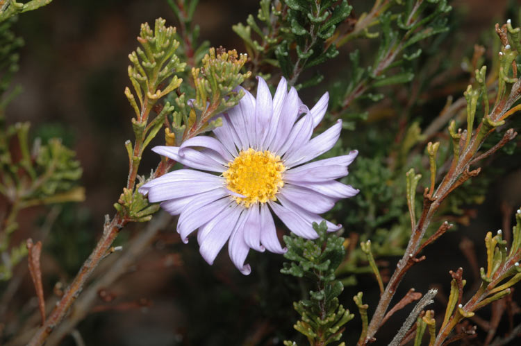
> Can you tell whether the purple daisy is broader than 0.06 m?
no
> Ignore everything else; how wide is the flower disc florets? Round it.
0.01 m
